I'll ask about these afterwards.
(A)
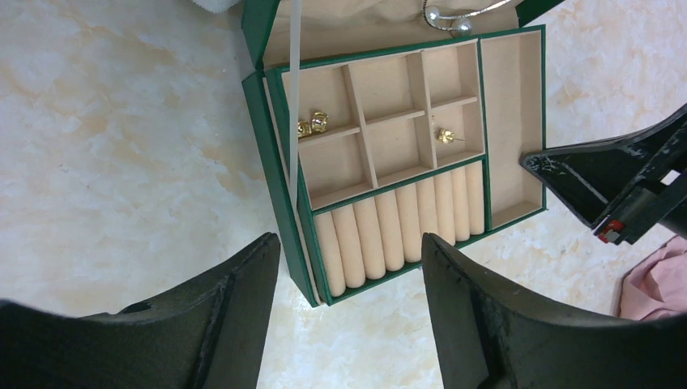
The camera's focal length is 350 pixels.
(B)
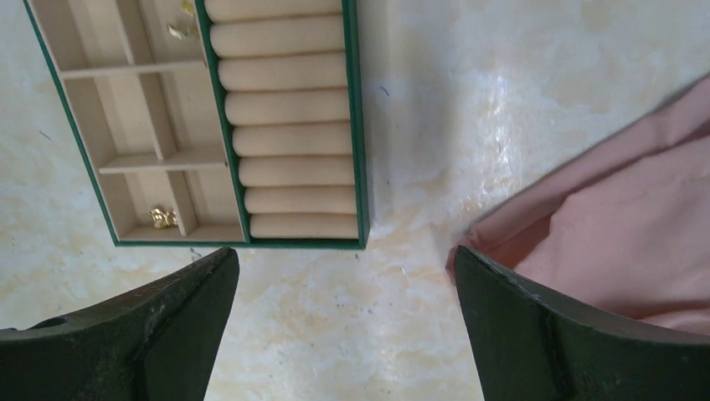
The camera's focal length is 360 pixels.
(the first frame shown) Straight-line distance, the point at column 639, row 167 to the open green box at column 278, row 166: 0.24 m.
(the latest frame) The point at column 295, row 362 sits 0.27 m from the camera.
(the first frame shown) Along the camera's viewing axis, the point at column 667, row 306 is 0.58 m out.
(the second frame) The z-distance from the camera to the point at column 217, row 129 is 0.20 m.
